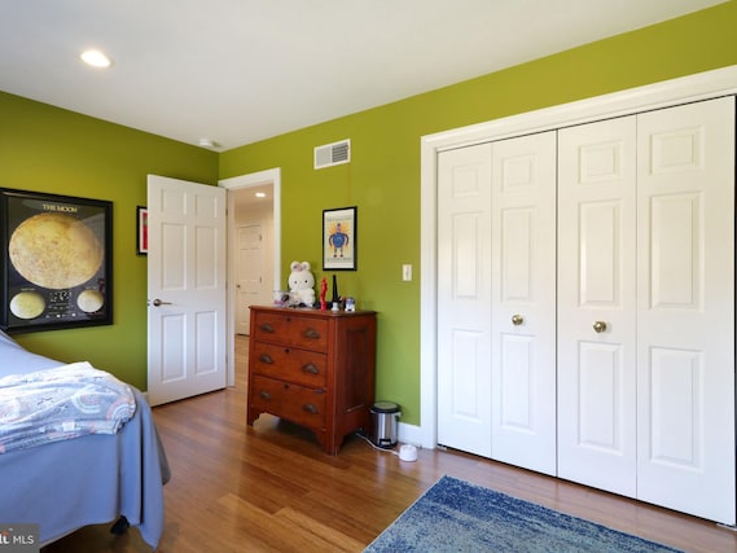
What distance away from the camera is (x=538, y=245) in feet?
7.91

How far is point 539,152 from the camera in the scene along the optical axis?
94.9 inches

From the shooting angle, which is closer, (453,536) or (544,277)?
(453,536)

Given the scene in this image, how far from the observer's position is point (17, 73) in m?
2.53

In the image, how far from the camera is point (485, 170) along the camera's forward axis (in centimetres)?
260

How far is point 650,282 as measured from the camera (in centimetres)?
210

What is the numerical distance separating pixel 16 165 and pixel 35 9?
4.61 feet

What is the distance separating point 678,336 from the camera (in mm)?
2033

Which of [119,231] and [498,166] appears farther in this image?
[119,231]

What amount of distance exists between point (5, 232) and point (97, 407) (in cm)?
219

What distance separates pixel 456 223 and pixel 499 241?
31 cm

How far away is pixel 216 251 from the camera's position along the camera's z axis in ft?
13.1

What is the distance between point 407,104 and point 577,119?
1.13 meters

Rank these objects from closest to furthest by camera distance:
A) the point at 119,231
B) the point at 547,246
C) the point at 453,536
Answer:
the point at 453,536, the point at 547,246, the point at 119,231

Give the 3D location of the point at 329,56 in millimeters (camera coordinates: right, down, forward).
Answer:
(-224, -1264, 2347)

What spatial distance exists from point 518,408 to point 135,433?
2030 millimetres

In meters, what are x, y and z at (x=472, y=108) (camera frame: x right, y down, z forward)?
(0.66, -1.08, 2.62)

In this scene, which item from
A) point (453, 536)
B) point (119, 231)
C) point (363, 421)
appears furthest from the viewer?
point (119, 231)

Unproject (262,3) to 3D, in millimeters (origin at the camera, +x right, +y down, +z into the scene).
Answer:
(-492, -1265, 1889)

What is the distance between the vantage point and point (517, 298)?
8.15 feet

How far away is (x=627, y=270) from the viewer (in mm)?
2156

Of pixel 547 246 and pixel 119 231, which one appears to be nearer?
pixel 547 246

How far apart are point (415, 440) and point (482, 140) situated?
205cm
